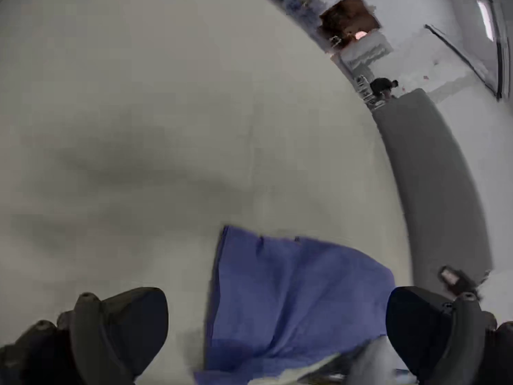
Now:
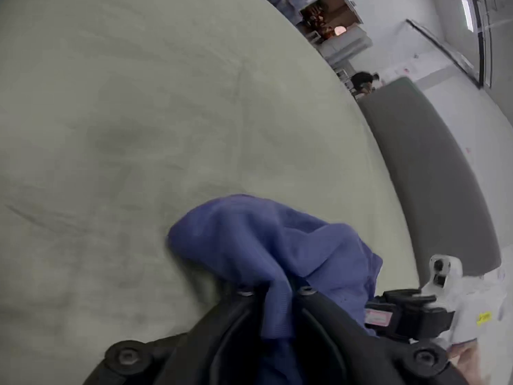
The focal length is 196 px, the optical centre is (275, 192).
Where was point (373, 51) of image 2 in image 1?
[392, 57]
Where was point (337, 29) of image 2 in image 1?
[358, 34]
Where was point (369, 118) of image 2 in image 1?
[382, 129]
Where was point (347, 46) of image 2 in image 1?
[367, 52]
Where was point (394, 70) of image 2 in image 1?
[414, 77]
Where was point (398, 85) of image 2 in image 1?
[412, 98]
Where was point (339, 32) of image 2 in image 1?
[359, 36]
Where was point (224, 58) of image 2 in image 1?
[245, 101]
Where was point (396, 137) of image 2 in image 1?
[406, 149]
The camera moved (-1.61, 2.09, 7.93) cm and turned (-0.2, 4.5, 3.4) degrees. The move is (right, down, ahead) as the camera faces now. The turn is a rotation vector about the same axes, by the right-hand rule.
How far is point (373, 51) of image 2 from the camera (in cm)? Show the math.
In image 1: (392, 57)
Lens distortion: too large to triangulate
Depth by eye ≈ 560.6 cm
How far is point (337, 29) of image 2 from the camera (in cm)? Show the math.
In image 1: (358, 34)
Lens distortion: too large to triangulate
Depth by eye ≈ 525.7 cm
